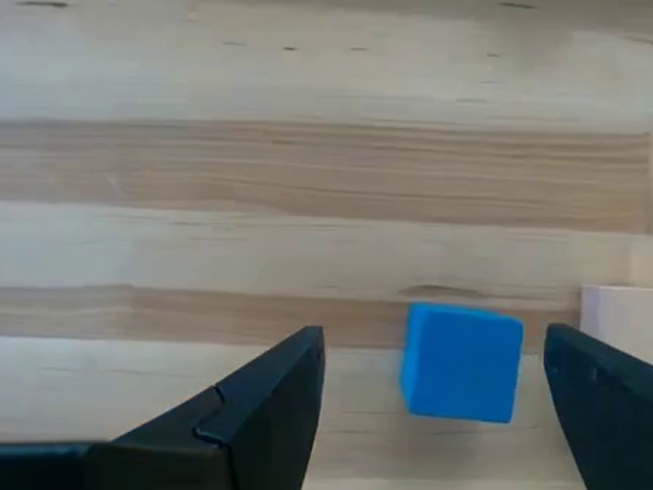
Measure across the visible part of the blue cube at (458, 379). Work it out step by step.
True span: about 3.2 cm
Opposite edges: (454, 419), (468, 307)
Apparent span = sqrt((468 - 454)^2 + (419 - 307)^2) = 113 px
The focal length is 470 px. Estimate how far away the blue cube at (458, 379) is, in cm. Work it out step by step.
Depth = focal length * true span / apparent span = 470 * 3.2 / 113 = 13.3 cm
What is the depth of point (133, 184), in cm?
16.0
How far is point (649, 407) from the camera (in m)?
0.069
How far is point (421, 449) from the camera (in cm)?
16.4
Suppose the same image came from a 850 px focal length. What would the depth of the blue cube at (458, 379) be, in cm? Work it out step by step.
Depth = focal length * true span / apparent span = 850 * 3.2 / 113 = 24.1 cm
